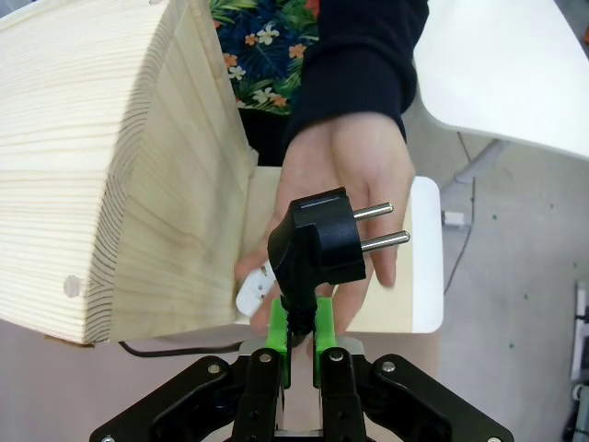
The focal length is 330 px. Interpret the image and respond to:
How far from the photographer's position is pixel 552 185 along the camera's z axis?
141.9cm

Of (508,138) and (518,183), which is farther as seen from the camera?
(518,183)

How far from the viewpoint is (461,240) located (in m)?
1.340

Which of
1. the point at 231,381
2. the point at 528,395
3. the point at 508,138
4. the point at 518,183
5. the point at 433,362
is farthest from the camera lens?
the point at 518,183

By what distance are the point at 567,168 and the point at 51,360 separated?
7.572 feet

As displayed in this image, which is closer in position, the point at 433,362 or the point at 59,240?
the point at 59,240

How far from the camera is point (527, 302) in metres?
1.268

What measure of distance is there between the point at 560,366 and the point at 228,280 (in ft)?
5.759

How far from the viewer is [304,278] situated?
0.122 meters

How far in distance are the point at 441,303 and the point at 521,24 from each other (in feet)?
2.561

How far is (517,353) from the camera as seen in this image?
1213 millimetres

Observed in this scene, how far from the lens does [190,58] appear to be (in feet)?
0.567

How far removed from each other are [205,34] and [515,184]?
1700 millimetres

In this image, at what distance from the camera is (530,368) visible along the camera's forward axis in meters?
1.191

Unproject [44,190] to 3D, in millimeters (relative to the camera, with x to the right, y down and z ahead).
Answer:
(-101, -16, 107)

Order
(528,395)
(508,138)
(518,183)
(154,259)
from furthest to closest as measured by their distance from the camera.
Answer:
(518,183), (528,395), (508,138), (154,259)

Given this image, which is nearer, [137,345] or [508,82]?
[137,345]

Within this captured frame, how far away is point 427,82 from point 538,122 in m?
0.258

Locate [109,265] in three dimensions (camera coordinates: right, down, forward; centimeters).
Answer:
(-7.0, 1.4, 11.2)

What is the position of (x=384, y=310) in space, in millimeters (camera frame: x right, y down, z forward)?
(105, 95, 374)

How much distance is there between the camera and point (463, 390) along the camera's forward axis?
1186mm

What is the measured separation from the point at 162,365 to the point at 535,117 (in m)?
0.794

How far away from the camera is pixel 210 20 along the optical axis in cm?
18.1
